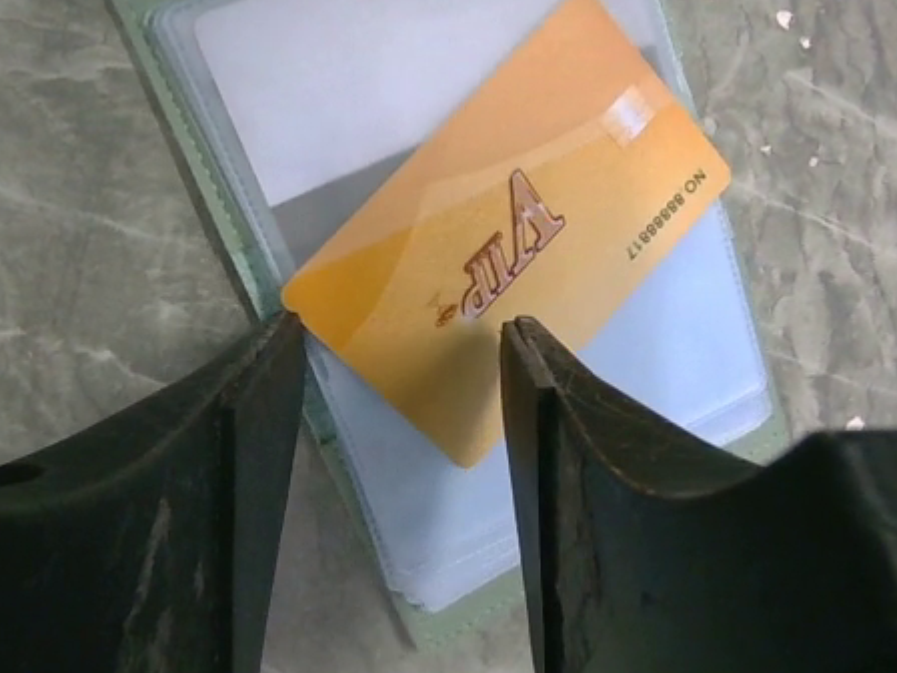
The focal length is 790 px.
**The orange-gold card — real length?**
About 8.7 cm

**From where this photo was taken, how far away is the card holder?**
About 14.4 cm

